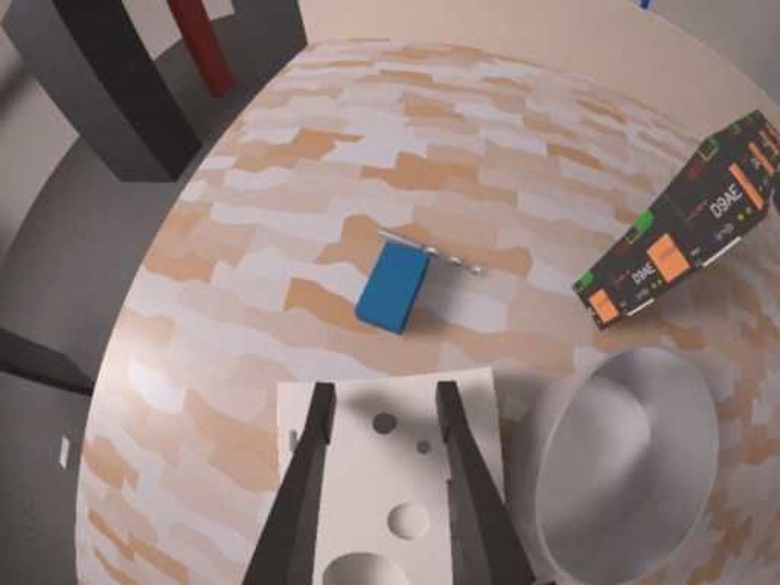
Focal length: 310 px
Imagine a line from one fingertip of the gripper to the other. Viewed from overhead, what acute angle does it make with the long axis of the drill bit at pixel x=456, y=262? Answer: approx. 28 deg
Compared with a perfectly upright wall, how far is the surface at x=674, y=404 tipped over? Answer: approx. 5 deg
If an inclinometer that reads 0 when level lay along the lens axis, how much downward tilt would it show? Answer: approx. 67 deg
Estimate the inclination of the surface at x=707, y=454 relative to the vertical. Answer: approx. 4 deg
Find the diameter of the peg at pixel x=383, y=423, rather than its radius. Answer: approx. 1.0 cm
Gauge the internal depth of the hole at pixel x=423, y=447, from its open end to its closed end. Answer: approx. 0.7 cm
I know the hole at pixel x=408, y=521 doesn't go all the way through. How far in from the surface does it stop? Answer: approx. 0.4 cm
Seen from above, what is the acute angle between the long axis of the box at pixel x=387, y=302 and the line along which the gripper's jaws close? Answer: approx. 67 deg
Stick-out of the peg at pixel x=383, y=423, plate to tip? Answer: approx. 3.4 cm
